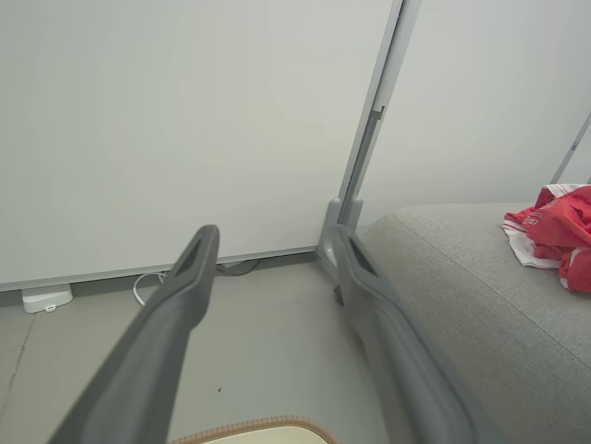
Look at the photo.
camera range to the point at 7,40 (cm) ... 40.4
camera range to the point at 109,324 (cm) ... 64.3
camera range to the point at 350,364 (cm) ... 67.6
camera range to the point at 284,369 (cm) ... 63.4
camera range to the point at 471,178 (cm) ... 107.6
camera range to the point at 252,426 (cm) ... 38.2
